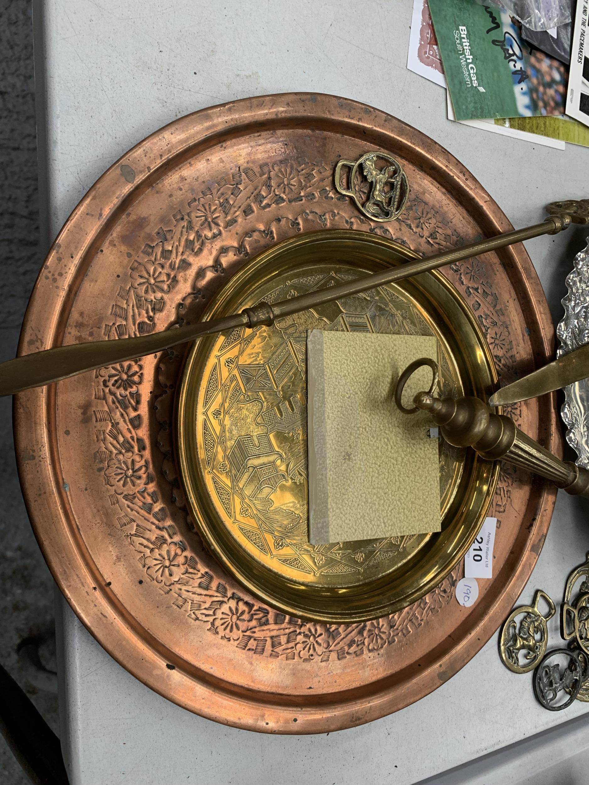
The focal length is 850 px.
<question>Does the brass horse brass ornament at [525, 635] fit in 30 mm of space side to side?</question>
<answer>no</answer>
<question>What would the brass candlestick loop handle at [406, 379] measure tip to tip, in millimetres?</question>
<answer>approximately 48 mm</answer>
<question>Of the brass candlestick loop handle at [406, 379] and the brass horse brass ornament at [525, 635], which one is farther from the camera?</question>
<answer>the brass horse brass ornament</answer>
